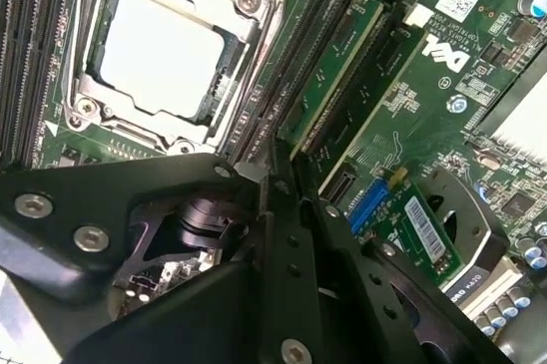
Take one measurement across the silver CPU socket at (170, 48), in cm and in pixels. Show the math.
True size ≈ 7.9 cm
Opposite edges: (73, 35), (265, 61)
Apparent size = √((265 − 73)² + (61 − 35)²) = 194 px
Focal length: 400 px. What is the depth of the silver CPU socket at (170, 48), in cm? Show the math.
Depth = focal length × true size ÷ apparent size = 400 × 7.9 ÷ 194 = 16.3 cm
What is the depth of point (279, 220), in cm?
10.3
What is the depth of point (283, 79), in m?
0.17
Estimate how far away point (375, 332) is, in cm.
7.8
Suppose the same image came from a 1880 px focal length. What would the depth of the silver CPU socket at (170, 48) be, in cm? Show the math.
Depth = focal length × true size ÷ apparent size = 1880 × 7.9 ÷ 194 = 76.6 cm
